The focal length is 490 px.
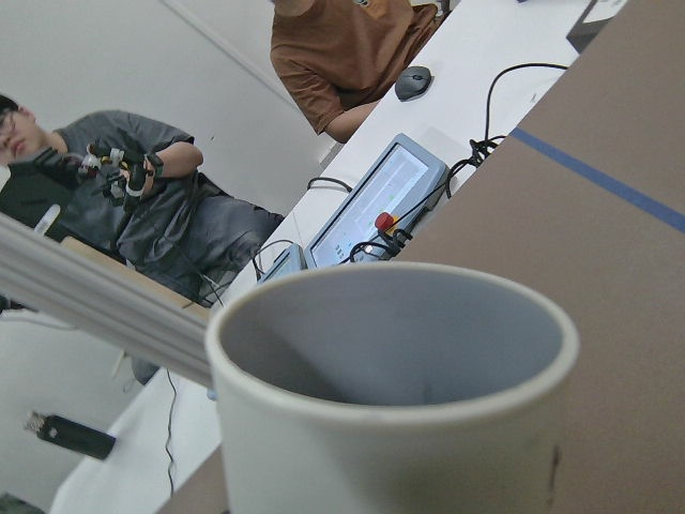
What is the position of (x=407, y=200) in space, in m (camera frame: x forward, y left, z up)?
(0.767, -0.098, 0.085)

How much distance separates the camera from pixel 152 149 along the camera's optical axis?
4.952 ft

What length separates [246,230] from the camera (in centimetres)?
140.0

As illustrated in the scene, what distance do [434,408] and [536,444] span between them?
0.024 m

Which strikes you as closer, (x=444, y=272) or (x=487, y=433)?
(x=487, y=433)

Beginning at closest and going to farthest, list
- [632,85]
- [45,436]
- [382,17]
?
[632,85] < [45,436] < [382,17]

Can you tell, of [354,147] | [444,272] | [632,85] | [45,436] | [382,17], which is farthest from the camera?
[382,17]

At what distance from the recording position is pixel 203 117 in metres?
2.272

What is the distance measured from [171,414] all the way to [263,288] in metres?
1.135

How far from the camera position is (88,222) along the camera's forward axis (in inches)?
61.22

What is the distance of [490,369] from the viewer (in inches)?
5.48

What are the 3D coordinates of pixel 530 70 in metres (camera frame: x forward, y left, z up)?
(0.750, -0.282, 0.281)

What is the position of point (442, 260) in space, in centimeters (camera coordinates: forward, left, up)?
(49.4, -9.9, -0.5)

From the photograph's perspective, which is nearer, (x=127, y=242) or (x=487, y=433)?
(x=487, y=433)

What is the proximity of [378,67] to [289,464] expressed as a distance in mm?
1528

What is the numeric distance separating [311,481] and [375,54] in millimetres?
1539

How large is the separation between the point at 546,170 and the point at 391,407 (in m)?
0.357

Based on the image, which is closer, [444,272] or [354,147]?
[444,272]

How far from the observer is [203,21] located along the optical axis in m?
2.113

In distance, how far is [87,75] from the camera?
2.084 metres

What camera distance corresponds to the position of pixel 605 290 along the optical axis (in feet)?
1.110

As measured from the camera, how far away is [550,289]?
0.374 meters

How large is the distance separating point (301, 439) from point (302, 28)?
154.5 centimetres
